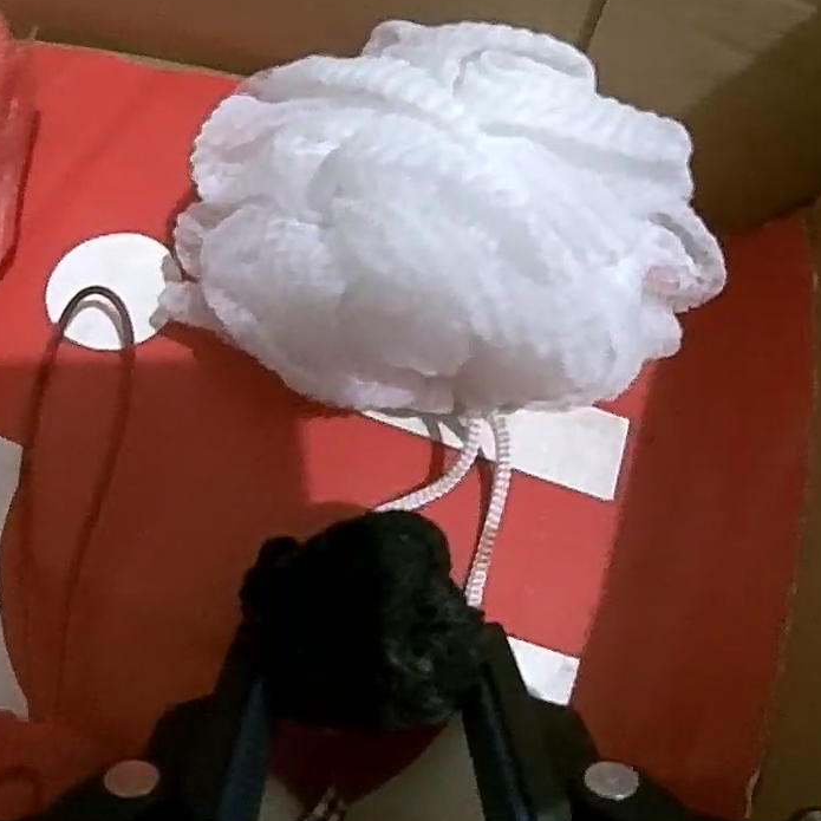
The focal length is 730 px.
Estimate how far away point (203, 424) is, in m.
0.146
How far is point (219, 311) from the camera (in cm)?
11.5
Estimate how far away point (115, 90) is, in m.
0.178
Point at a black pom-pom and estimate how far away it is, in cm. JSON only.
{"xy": [360, 631], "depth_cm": 10.2}
